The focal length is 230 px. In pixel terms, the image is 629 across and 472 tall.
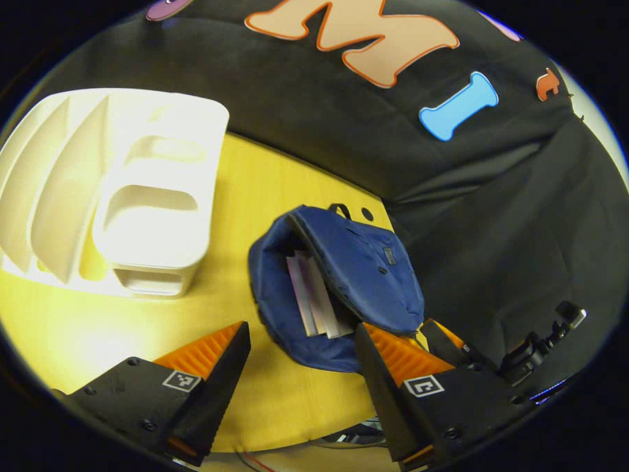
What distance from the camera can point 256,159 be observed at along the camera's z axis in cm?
48.5

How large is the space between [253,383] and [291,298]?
0.518 ft

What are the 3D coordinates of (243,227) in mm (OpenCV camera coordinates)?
(-122, -16, 366)

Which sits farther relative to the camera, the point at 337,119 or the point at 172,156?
the point at 337,119

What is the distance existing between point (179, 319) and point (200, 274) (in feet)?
0.269

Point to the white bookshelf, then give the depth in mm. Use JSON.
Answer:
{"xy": [120, 193], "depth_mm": 134}

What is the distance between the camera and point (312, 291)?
33.8 centimetres

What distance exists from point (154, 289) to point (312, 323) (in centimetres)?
22.8

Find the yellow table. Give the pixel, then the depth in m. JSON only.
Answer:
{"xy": [252, 193], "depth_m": 0.422}

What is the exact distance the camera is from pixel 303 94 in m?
0.380

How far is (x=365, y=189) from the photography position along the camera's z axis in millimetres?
728

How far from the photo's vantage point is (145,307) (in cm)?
20.5

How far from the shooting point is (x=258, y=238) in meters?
0.344

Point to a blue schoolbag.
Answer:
[349,276]

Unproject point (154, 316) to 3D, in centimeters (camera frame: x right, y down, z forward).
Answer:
(-19.8, 11.3, 20.6)

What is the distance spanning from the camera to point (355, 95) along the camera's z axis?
0.380 m

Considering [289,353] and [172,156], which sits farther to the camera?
[289,353]

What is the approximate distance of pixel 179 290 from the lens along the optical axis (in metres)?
0.222

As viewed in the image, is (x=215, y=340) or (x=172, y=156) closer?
(x=215, y=340)

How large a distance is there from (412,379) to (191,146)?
0.284 metres
